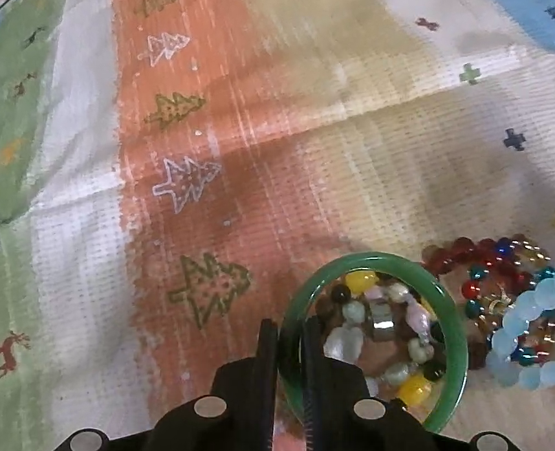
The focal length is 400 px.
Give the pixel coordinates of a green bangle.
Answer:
(452,327)

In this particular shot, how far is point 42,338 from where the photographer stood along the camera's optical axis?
0.189 meters

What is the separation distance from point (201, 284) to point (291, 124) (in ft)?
0.344

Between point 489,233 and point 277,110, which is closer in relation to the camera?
point 489,233

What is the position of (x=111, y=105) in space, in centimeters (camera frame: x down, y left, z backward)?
(-8.6, 11.9, -25.8)

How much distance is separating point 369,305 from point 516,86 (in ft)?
0.581

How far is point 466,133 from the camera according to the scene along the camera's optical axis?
0.680 ft

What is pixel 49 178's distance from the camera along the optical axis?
235 millimetres

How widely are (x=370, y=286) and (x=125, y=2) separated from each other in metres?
0.334

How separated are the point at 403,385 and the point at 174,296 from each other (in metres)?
0.115

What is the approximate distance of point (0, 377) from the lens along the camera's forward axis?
18.3 centimetres

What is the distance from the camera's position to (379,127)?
8.55 inches

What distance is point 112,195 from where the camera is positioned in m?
0.222

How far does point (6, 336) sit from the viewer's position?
19.3cm

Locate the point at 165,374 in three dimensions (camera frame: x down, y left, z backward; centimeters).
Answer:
(6.9, 5.3, -17.2)

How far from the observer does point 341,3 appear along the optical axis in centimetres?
27.1

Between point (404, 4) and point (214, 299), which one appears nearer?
point (214, 299)

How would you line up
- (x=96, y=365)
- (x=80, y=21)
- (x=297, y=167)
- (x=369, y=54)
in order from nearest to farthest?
(x=96, y=365)
(x=297, y=167)
(x=369, y=54)
(x=80, y=21)
